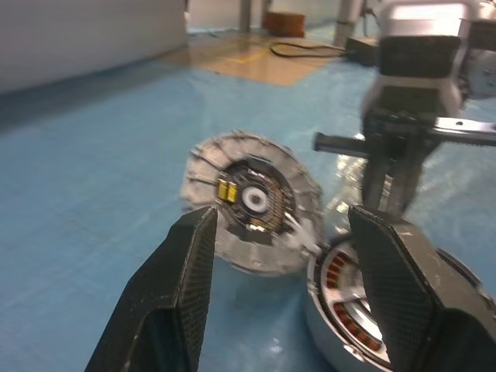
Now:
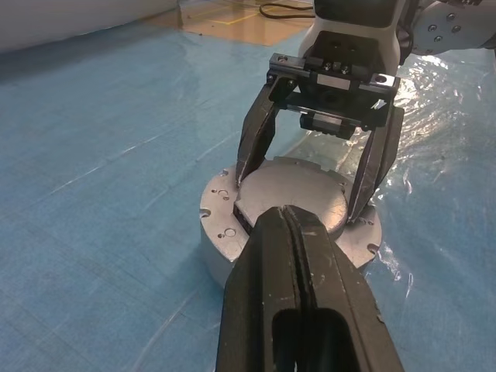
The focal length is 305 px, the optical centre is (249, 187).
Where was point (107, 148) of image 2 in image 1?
[141, 198]
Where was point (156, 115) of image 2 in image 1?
[186, 160]
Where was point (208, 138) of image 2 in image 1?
hidden
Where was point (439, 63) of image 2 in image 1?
hidden
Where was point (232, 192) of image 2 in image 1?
hidden
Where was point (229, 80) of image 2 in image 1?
[253, 122]
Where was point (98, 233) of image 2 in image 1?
hidden
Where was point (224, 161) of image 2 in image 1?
hidden
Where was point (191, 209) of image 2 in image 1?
hidden
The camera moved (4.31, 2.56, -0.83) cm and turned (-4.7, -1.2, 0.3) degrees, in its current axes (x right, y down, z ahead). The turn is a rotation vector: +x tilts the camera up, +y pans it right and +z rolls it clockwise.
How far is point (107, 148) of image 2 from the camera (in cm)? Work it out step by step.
Match in image 1: (141, 198)
Lens distortion: small
With the camera's turn undone = (141, 198) rotated by (4.7, 1.2, -0.3) degrees = (148, 174)
Disparity in x = 148 - 107 = 41 px
Pixels from centre = 148 - 249 = -101 px
Depth = (focal length × move right - pixels from centre × move ahead) / disparity = (305 × 4.31 - (-101) × (-0.83)) / 41 = (1314.55 - 83.83) / 41 = 1230.72 / 41 = 30.0 cm
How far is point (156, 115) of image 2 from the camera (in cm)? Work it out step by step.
Match in image 1: (186, 160)
Lens distortion: small
With the camera's turn undone = (186, 160) rotated by (4.7, 1.2, -0.3) degrees = (192, 135)
Disparity in x = 192 - 156 = 36 px
Pixels from centre = 192 - 249 = -57 px
Depth = (focal length × move right - pixels from centre × move ahead) / disparity = (305 × 4.31 - (-57) × (-0.83)) / 36 = (1314.55 - 47.31) / 36 = 1267.24 / 36 = 35.2 cm
